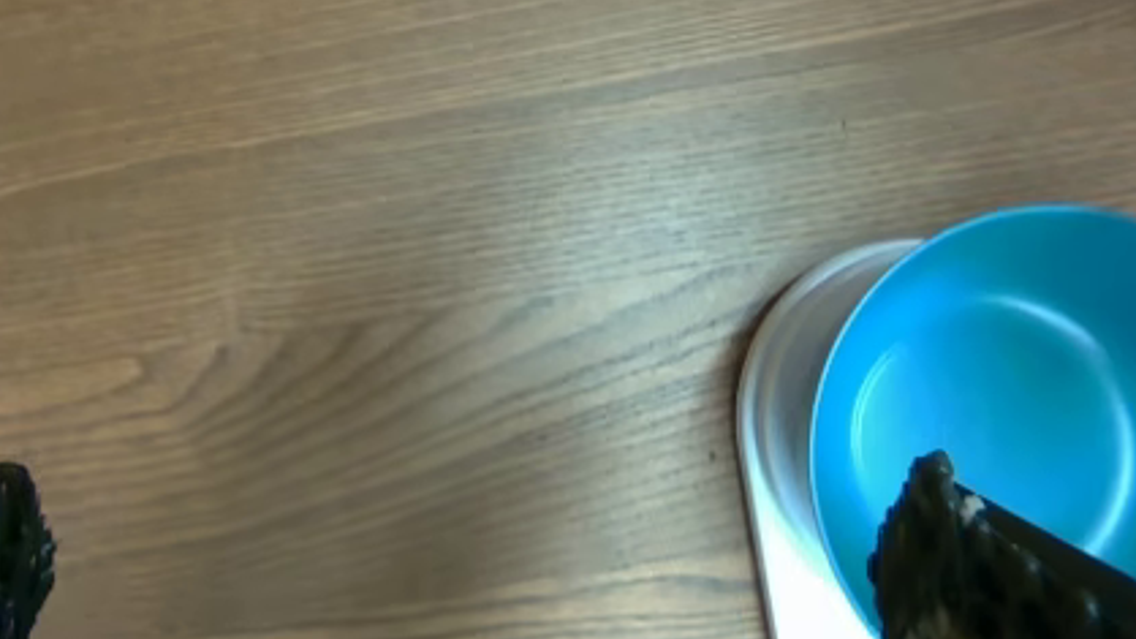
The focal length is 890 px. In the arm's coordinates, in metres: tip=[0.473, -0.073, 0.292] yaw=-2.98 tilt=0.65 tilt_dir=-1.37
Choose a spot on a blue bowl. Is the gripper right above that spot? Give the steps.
Blue bowl: pixel (1063, 349)
Spot straight below the gripper: (493, 414)
Error right in the picture ≈ 0.219 m
Error up in the picture ≈ 0.027 m
Picture right, in the arm's axes = (cos(yaw), sin(yaw)) = (cos(-2.98), sin(-2.98)) = (-0.987, -0.161)
Picture up, in the arm's axes = (-sin(yaw), cos(yaw)) = (0.161, -0.987)
Move = error right × picture right + error up × picture up = 0.219 × (-0.987, -0.161) + 0.027 × (0.161, -0.987) = (-0.212, -0.062) m
Target = tip + move = (0.473, -0.073) + (-0.212, -0.062) = (0.261, -0.135) m
Length of the move = √((-0.212)² + (-0.062)²) = 0.221 m
Lined up (within 0.02 m)? 0.221 ≥ 0.02, so no
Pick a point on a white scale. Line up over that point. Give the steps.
White scale: pixel (811, 605)
Spot straight below the gripper: (493, 414)
Error right in the picture ≈ 0.126 m
Error up in the picture ≈ -0.072 m
Picture right, in the arm's axes = (cos(yaw), sin(yaw)) = (cos(-2.98), sin(-2.98)) = (-0.987, -0.161)
Picture up, in the arm's axes = (-sin(yaw), cos(yaw)) = (0.161, -0.987)
Move = error right × picture right + error up × picture up = 0.126 × (-0.987, -0.161) + (-0.072) × (0.161, -0.987) = (-0.136, 0.051) m
Target = tip + move = (0.473, -0.073) + (-0.136, 0.051) = (0.337, -0.022) m
Length of the move = √((-0.136)² + 0.051²) = 0.145 m
Already lined up (within 0.02 m)? 0.145 ≥ 0.02, so no
